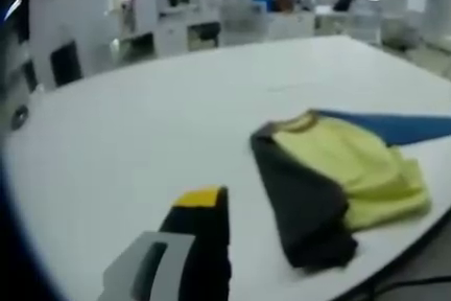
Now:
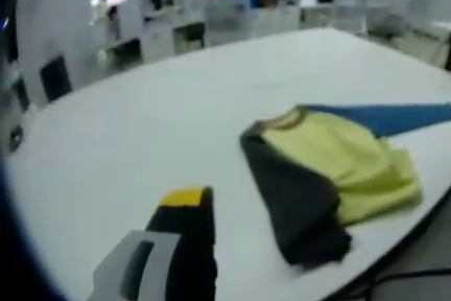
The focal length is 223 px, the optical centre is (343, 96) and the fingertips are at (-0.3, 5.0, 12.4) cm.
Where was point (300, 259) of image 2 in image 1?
[305, 262]
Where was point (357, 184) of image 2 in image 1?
[366, 191]
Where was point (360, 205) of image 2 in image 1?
[368, 211]
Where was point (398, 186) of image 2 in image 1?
[406, 195]
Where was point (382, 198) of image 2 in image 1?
[390, 205]
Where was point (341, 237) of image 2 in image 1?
[347, 243]
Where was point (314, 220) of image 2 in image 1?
[321, 224]
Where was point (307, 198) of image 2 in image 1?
[315, 201]
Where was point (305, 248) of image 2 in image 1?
[312, 251]
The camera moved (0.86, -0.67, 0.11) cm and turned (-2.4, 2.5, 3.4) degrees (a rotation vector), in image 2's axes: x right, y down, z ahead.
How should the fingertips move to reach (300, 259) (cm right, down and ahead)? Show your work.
Match in image 1: (305, 262)
Lens distortion: too large to triangulate
Depth ≈ 22.4 cm
Right of the camera ≈ -5.4 cm
Down from the camera ≈ 20.8 cm
From the fingertips = (right, down, depth) - fingertips = (-5.4, 20.8, 22.4) - (-0.3, 5.0, 12.4) = (-5.1, 15.8, 10.0) cm
Between the fingers? no
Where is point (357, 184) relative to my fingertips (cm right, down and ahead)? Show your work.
Match in image 1: (366, 191)
Lens distortion: small
Corrected for the turn = (366, 191) rotated by (2.4, -2.5, -3.4) degrees = (361, 179)
Shift in y = 179 - 184 = -5 px, too small to triangulate
Depth ≈ 35.5 cm
Right of the camera ≈ 2.5 cm
Down from the camera ≈ 14.9 cm
From the fingertips = (right, down, depth) - fingertips = (2.5, 14.9, 35.5) - (-0.3, 5.0, 12.4) = (2.8, 9.9, 23.1) cm
Between the fingers? no
